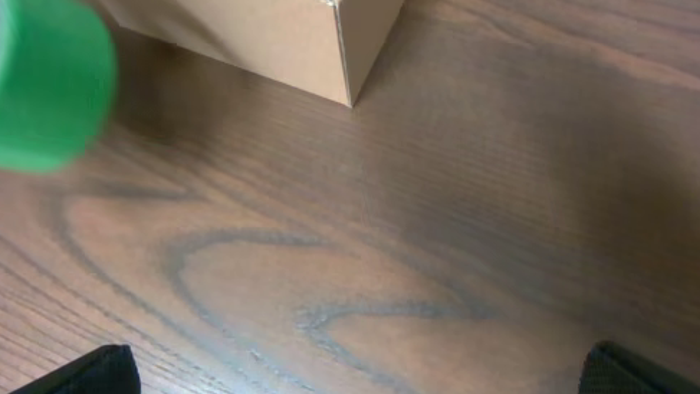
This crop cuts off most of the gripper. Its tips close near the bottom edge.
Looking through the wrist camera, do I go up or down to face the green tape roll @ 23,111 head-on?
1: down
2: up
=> 2
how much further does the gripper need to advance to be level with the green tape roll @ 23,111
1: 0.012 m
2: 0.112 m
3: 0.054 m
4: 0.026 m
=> 2
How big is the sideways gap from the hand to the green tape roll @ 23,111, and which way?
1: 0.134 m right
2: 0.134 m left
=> 2
